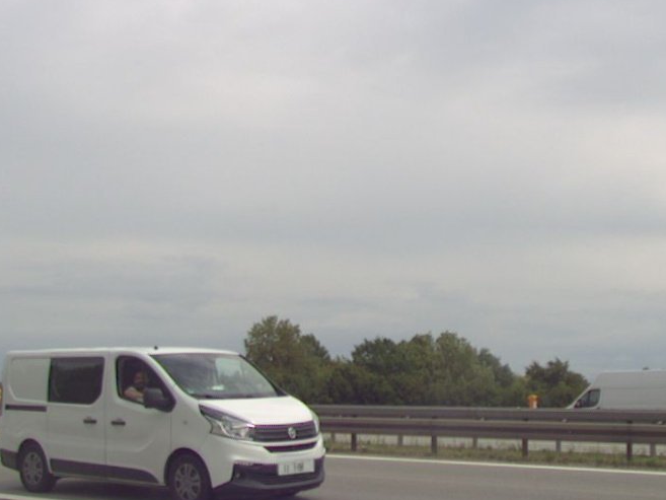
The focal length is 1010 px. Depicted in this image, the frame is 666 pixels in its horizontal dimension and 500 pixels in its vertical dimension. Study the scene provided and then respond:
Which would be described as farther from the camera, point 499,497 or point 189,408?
point 189,408

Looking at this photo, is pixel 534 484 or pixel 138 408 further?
pixel 534 484

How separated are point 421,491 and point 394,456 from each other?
6.37 metres

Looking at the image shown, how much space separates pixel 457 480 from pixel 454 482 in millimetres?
386

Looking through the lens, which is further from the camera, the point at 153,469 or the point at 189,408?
the point at 189,408

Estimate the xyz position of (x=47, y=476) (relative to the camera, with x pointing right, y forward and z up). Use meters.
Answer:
(-3.82, 13.26, -2.93)

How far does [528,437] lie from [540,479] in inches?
104

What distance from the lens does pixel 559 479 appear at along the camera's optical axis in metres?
15.0

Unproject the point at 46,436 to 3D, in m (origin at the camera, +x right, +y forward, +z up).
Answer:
(-3.83, 13.31, -2.42)

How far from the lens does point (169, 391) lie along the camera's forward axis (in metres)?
14.0

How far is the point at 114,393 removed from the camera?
47.8 feet

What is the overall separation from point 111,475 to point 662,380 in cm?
2929

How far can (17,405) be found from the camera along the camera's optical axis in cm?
1369

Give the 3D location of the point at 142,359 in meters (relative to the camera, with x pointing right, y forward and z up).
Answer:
(-2.77, 14.61, -1.56)

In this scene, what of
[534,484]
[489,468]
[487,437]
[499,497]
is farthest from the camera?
[487,437]

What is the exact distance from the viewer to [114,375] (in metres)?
14.7

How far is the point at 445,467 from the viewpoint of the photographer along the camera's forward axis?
17388 mm

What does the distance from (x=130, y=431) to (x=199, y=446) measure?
983 millimetres

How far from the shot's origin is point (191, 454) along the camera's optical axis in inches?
506

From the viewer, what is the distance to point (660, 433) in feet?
53.6

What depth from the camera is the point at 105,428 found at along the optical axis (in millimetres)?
12588

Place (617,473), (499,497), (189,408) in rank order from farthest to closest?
(617,473) > (189,408) > (499,497)

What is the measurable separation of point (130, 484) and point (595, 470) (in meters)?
8.17
